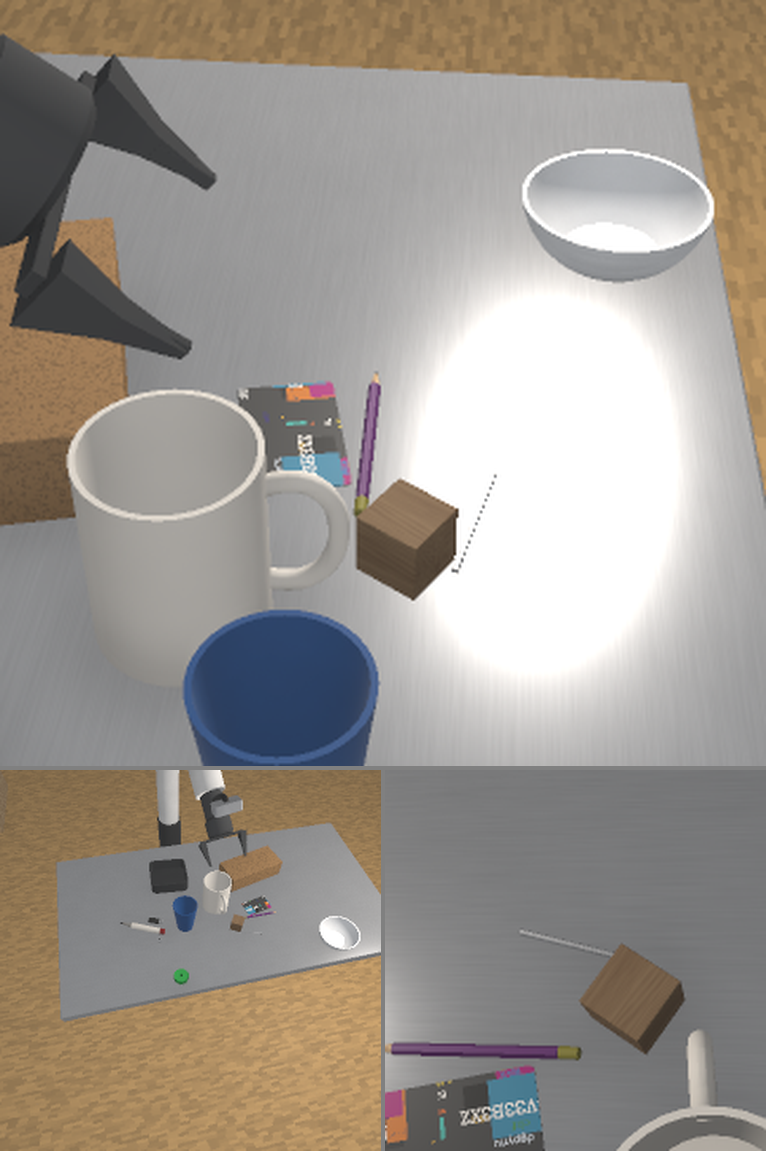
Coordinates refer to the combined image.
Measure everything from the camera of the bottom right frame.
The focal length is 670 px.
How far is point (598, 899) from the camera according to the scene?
0.377 meters

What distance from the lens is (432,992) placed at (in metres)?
0.381

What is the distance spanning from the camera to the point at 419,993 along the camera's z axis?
1.255 ft

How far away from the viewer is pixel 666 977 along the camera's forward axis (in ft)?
1.042

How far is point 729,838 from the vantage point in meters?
0.372
